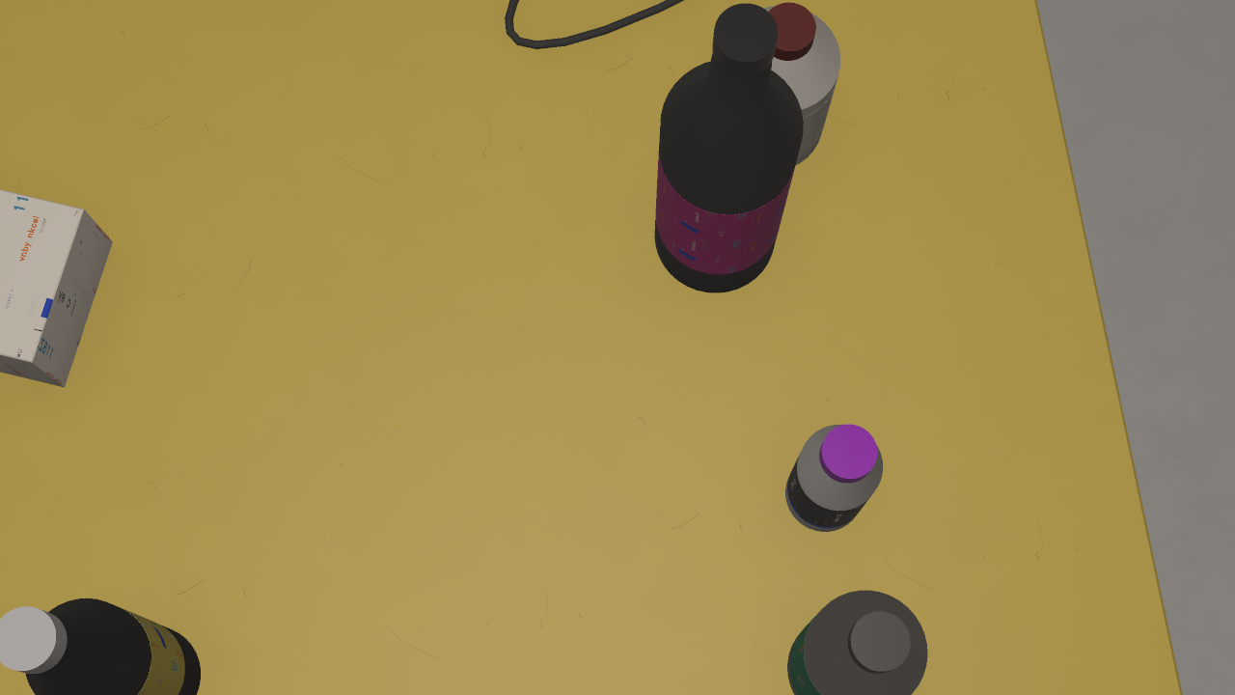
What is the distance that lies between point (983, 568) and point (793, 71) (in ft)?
1.04

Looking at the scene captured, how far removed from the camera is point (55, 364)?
108.4cm

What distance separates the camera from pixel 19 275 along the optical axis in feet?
3.48

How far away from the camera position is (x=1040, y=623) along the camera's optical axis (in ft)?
3.51

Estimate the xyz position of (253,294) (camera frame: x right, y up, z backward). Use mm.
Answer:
(-228, 33, -1123)

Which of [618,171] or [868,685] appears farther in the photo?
[618,171]

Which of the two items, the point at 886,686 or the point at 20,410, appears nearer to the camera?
the point at 886,686

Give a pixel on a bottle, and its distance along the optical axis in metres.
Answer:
(859, 649), 0.899 metres

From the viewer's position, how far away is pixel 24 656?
0.84 meters

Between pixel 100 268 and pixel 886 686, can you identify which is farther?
pixel 100 268

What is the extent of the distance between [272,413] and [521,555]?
17.7 cm

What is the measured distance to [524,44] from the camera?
116.1 cm

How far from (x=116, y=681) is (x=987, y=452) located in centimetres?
52.5

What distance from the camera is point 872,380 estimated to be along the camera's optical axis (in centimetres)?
110.8

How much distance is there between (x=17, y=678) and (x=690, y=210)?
0.48m

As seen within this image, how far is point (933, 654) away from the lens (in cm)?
106.5

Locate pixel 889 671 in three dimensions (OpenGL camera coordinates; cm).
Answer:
(13.7, -16.3, -90.7)

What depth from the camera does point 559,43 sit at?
3.808 ft
